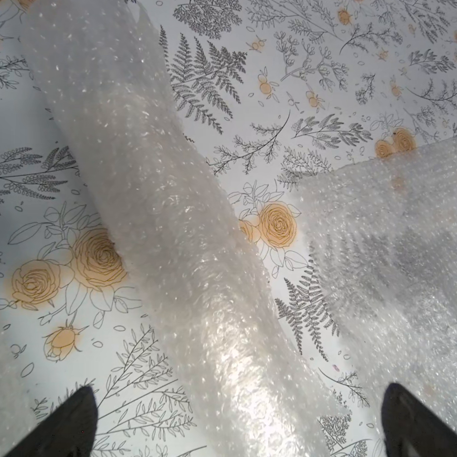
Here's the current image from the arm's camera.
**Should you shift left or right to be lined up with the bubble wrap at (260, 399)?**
Hmm, right.

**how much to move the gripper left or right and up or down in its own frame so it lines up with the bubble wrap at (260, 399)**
It's 1.4 cm right and 7.2 cm down.

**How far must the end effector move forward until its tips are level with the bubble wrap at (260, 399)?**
It's 5.0 cm.

